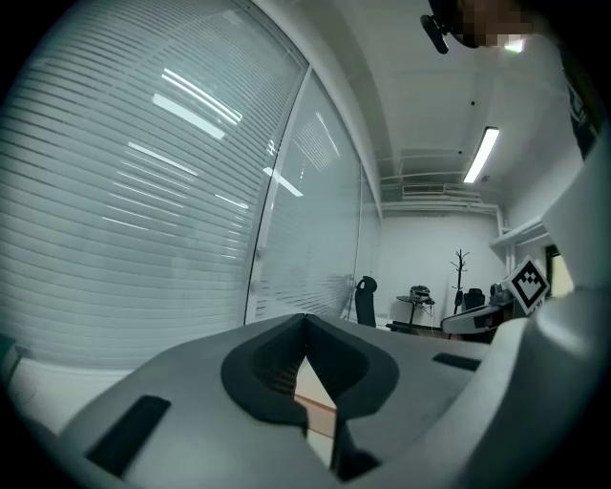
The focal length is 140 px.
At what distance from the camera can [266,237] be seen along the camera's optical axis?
1.353 ft

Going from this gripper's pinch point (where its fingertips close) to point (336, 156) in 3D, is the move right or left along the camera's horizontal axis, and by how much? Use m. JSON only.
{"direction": "right", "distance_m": 0.208}

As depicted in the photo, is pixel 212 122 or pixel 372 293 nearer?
pixel 212 122

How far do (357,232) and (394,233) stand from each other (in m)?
2.783

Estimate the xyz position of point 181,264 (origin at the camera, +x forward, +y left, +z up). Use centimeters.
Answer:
(24.9, 25.9, -4.0)

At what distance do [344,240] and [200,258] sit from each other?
0.917 meters

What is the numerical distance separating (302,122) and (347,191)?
636mm

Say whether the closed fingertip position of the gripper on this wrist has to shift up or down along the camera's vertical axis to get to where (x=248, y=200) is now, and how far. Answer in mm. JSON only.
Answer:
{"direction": "up", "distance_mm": 181}

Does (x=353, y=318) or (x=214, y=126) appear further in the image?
(x=353, y=318)

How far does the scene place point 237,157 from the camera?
1.106ft

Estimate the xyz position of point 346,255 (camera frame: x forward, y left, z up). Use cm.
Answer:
(109.8, -31.9, -8.0)

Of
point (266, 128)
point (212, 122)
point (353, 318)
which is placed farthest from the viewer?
point (353, 318)

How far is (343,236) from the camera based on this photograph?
102.1cm

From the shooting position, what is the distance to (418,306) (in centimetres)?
247.7

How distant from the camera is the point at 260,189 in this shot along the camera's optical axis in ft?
1.350

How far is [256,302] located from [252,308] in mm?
22

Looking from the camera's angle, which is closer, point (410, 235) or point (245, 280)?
point (245, 280)

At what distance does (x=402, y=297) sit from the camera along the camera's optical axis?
2807 millimetres

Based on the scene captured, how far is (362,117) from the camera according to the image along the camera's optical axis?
169.8 cm

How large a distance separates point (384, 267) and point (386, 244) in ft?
2.069

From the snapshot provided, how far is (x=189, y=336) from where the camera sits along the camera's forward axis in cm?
24.7

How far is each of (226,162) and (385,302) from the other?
152.65 inches

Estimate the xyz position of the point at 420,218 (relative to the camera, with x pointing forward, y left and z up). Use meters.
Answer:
(3.140, -3.003, 0.703)

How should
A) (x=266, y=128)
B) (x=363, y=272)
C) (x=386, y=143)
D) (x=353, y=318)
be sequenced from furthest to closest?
(x=386, y=143), (x=363, y=272), (x=353, y=318), (x=266, y=128)

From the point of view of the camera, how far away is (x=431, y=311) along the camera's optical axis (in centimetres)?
246.6

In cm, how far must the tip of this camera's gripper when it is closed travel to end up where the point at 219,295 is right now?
31.4

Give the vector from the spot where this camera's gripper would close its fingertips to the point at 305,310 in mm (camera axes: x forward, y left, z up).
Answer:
(546, 8, -262)
